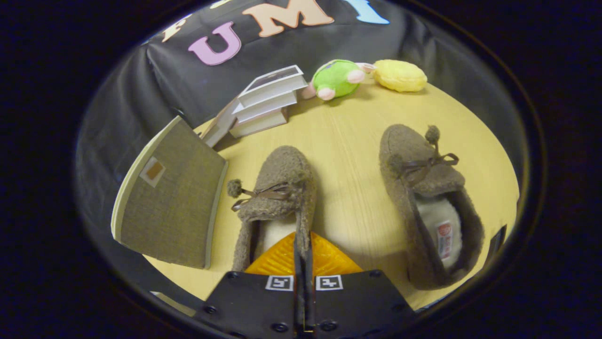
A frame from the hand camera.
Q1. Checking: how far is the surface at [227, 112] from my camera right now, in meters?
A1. 0.354 m

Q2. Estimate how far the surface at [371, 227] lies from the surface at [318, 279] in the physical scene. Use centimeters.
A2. 13.2 cm

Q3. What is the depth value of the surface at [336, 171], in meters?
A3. 0.244 m

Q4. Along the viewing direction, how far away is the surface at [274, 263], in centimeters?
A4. 9.0 cm

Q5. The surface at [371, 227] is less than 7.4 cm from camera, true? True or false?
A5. false

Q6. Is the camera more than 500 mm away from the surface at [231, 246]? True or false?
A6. false

